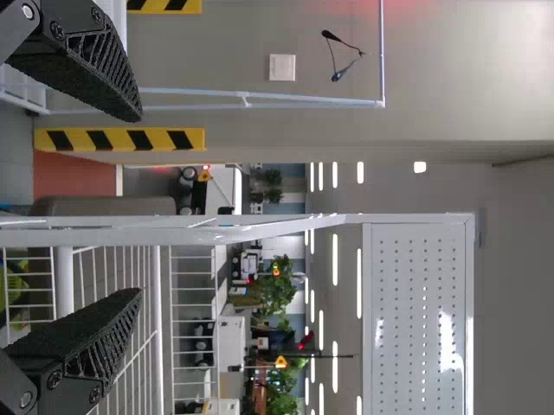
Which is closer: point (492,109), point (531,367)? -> Point (492,109).
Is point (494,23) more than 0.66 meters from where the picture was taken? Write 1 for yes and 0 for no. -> 1
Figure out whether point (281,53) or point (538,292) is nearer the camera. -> Point (281,53).
